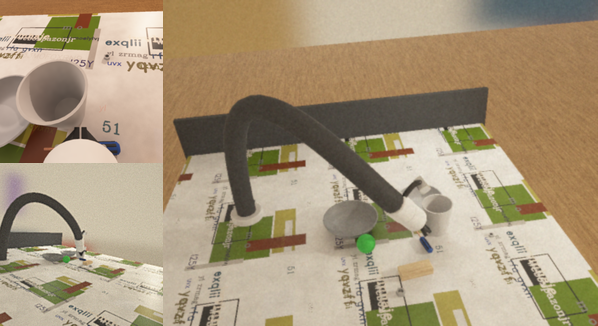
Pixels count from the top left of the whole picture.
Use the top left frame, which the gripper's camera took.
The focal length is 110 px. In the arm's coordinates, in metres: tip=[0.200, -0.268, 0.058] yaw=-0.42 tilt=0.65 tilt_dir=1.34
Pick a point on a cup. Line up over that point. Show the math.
Cup: at (53, 95)
Where the gripper would land if lowered vertically: (83, 133)
Offset right in the image ≈ -0.045 m
Offset up in the image ≈ 0.055 m
Image right, in the arm's axes = (cos(yaw), sin(yaw)) = (cos(-0.42), sin(-0.42)) = (0.913, -0.408)
Image up, in the arm's axes = (-sin(yaw), cos(yaw)) = (0.408, 0.913)
Move = offset right × image right + offset up × image up = -0.045 × (0.913, -0.408) + 0.055 × (0.408, 0.913) = (-0.019, 0.069) m
Target = tip + move = (0.200, -0.268) + (-0.019, 0.069) = (0.181, -0.199) m
Length of the move = √((-0.019)² + 0.069²) = 0.072 m
Lined up already (within 0.02 m)? 0.072 ≥ 0.02, so no
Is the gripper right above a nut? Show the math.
Nut: at (107, 55)
Where the gripper would land if lowered vertically: (83, 133)
Offset right in the image ≈ 0.056 m
Offset up in the image ≈ 0.159 m
Image right, in the arm's axes = (cos(yaw), sin(yaw)) = (cos(-0.42), sin(-0.42)) = (0.913, -0.408)
Image up, in the arm's axes = (-sin(yaw), cos(yaw)) = (0.408, 0.913)
Move = offset right × image right + offset up × image up = 0.056 × (0.913, -0.408) + 0.159 × (0.408, 0.913) = (0.116, 0.122) m
Target = tip + move = (0.200, -0.268) + (0.116, 0.122) = (0.316, -0.146) m
Length of the move = √(0.116² + 0.122²) = 0.168 m
Lined up (within 0.02 m)? 0.168 ≥ 0.02, so no
